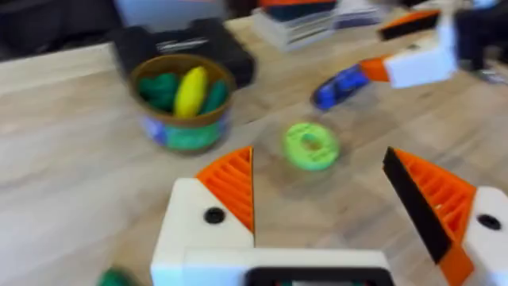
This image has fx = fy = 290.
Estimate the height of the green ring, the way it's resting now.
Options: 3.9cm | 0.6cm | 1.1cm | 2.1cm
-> 2.1cm
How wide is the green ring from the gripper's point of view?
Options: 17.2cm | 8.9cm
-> 8.9cm
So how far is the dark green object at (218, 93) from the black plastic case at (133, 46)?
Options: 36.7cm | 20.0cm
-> 20.0cm
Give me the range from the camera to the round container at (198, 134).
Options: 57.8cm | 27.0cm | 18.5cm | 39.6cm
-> 39.6cm
